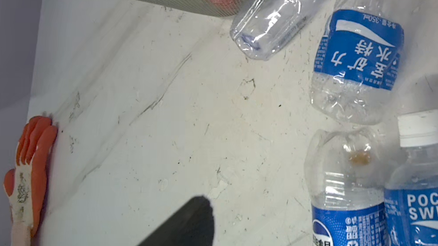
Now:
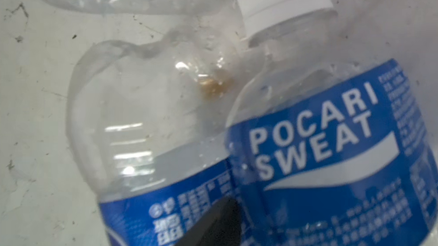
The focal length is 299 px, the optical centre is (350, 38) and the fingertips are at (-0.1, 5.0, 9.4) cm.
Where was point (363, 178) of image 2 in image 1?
out of view
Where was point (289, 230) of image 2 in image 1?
out of view
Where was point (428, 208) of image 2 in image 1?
out of view
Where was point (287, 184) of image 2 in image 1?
[422, 224]
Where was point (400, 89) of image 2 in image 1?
out of view
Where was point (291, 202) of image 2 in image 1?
[423, 233]
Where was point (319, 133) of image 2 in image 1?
out of view
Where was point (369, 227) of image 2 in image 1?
out of view
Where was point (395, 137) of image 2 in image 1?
out of view
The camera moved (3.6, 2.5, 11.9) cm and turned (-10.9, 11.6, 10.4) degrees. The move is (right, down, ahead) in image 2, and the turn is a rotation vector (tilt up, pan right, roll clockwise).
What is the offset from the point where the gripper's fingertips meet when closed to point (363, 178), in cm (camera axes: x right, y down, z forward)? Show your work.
Same point in image 1: out of view, so can't triangulate
Depth ≈ 7.5 cm
Right of the camera ≈ 0.3 cm
Down from the camera ≈ 3.3 cm
Offset = (right, down, depth) - fingertips = (0.3, 3.3, 7.5) - (-0.1, 5.0, 9.4) = (0.4, -1.7, -1.9) cm
Between the fingers? no
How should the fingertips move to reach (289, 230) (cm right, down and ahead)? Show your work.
Same point in image 1: out of view, so can't triangulate
Depth ≈ 7.6 cm
Right of the camera ≈ -1.5 cm
Down from the camera ≈ 4.6 cm
Offset = (right, down, depth) - fingertips = (-1.5, 4.6, 7.6) - (-0.1, 5.0, 9.4) = (-1.4, -0.4, -1.8) cm
Between the fingers? maybe
